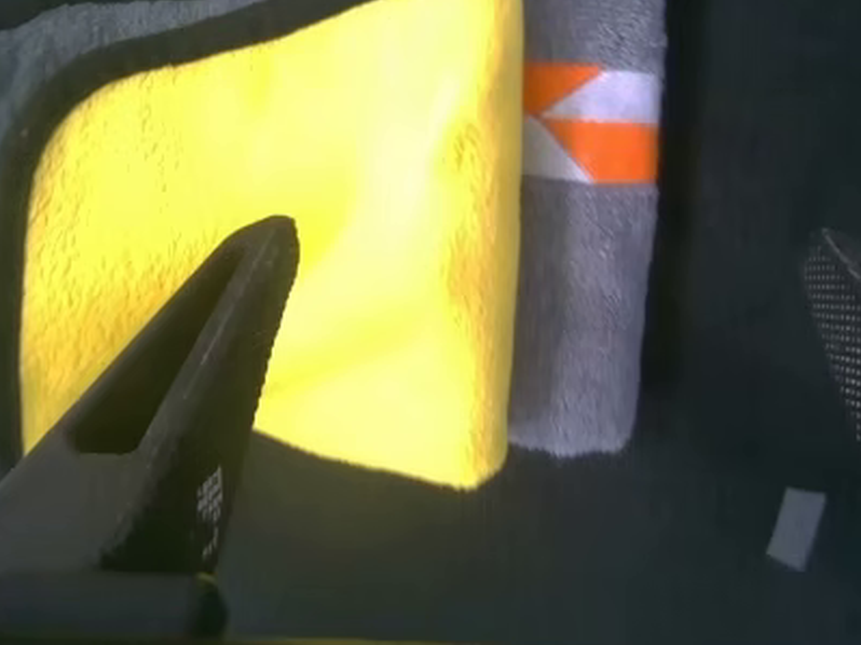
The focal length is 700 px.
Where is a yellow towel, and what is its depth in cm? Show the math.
Pixel: (344, 126)
Endpoints: (31, 199), (516, 228)
Apparent span = √((516 - 31)² + (228 - 199)²) = 486 px
Real span ≈ 12.4 cm
Distance = focal length · real span / apparent span = 700 · 12.4 / 486 = 17.9 cm
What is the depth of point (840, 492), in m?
0.243
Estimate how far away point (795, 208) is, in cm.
22.4
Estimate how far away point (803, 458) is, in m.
0.243
